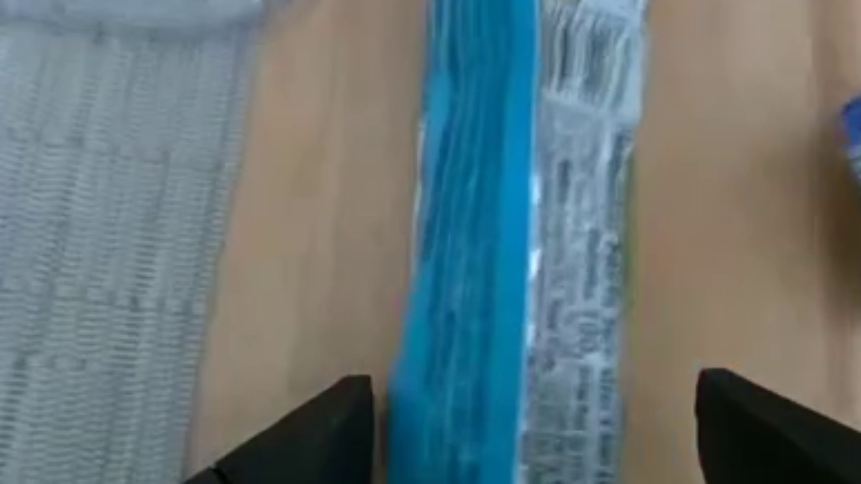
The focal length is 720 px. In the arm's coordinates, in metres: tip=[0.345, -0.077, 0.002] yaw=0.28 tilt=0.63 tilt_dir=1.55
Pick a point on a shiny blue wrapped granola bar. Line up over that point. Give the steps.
Shiny blue wrapped granola bar: pixel (514, 284)
Spot straight below the gripper: (529, 393)
Offset right in the picture ~ -0.006 m
Offset up in the picture ~ 0.014 m
Picture right, in the arm's axes = (cos(yaw), sin(yaw)) = (cos(0.28), sin(0.28)) = (0.961, 0.276)
Picture up, in the arm's axes = (-sin(yaw), cos(yaw)) = (-0.276, 0.961)
Move = offset right * picture right + offset up * picture up = -0.006 * (0.961, 0.276) + 0.014 * (-0.276, 0.961) = (-0.010, 0.012) m
Target = tip + move = (0.345, -0.077) + (-0.010, 0.012) = (0.335, -0.065) m
Length of the move = sqrt((-0.010)**2 + 0.012**2) = 0.016 m
Lined up before the move (within 0.02 m)? 0.016 < 0.02, so yes
